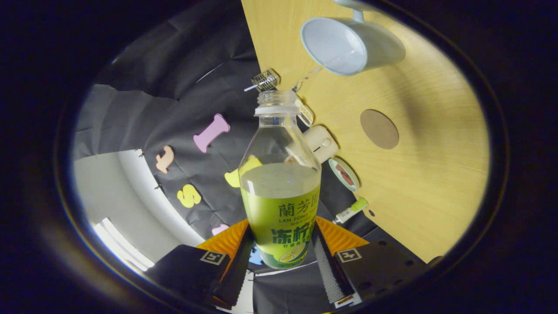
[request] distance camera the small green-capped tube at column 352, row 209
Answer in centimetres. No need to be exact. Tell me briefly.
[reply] About 57 centimetres from the camera.
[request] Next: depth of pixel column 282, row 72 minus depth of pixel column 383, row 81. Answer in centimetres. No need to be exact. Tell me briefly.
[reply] by 36 centimetres
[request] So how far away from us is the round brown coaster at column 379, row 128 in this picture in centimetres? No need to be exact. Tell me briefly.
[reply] 26 centimetres or so.
